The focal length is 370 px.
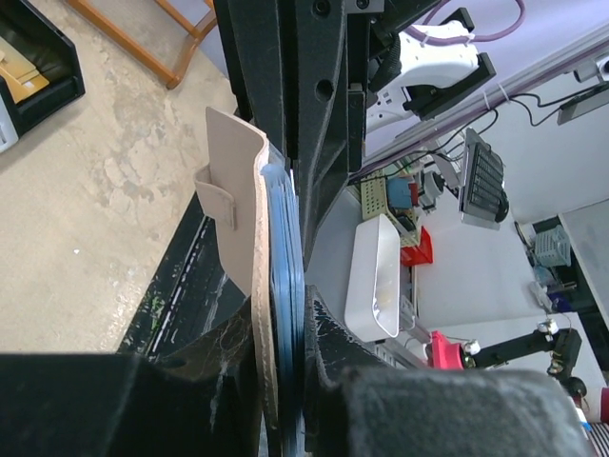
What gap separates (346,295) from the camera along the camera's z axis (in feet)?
2.82

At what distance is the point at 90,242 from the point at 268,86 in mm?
390

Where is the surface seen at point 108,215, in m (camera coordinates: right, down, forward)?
(-0.265, -0.021, 0.484)

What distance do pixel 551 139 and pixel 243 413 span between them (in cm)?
315.6

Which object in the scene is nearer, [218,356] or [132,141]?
[218,356]

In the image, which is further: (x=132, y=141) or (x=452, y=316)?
(x=452, y=316)

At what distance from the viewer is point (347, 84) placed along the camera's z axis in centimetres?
18.9

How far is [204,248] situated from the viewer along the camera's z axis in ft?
1.93

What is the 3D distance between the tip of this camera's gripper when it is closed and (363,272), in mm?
738

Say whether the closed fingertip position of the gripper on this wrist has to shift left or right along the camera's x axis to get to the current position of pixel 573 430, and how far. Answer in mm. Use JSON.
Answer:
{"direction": "right", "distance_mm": 30}

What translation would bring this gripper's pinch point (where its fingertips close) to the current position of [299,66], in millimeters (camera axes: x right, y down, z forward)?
(4, -98, 16)

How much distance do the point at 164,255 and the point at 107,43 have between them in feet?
1.17

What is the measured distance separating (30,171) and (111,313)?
191 millimetres

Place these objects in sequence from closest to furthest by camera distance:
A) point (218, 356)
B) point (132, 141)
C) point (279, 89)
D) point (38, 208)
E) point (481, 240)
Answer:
point (218, 356)
point (279, 89)
point (38, 208)
point (132, 141)
point (481, 240)

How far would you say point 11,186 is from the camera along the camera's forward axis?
40.7cm

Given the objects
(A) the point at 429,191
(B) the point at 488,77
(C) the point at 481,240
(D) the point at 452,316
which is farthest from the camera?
(C) the point at 481,240

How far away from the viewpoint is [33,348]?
371mm

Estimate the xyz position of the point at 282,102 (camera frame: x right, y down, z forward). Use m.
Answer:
(-0.012, -0.058, 0.166)

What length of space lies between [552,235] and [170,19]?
10.789 feet

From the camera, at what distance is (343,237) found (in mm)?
947

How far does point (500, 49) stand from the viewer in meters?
0.75

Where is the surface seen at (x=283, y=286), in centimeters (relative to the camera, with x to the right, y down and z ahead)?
(-0.8, 1.6, 11.2)

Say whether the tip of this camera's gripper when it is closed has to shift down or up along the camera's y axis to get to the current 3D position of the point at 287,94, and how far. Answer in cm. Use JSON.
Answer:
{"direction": "up", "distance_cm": 8.8}

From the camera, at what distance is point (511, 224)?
3.18 m

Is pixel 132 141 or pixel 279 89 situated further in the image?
pixel 132 141

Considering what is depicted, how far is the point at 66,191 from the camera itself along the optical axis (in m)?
0.45

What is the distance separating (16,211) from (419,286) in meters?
3.37
